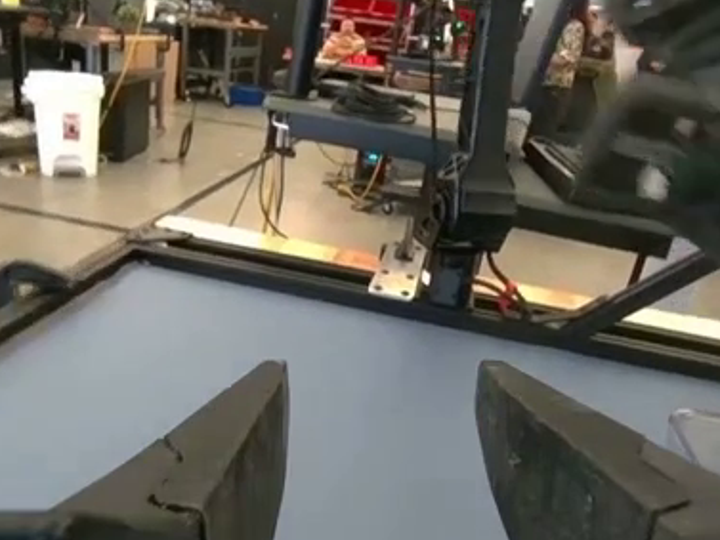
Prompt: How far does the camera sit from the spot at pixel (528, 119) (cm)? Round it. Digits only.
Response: 118

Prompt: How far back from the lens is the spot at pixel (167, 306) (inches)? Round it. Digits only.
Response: 24

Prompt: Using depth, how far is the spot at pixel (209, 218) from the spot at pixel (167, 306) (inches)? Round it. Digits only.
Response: 116

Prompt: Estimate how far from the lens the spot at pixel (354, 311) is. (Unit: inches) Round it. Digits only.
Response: 26

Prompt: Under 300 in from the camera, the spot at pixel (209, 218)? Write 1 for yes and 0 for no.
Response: 1

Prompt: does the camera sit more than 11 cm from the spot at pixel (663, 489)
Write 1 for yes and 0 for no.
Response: 0

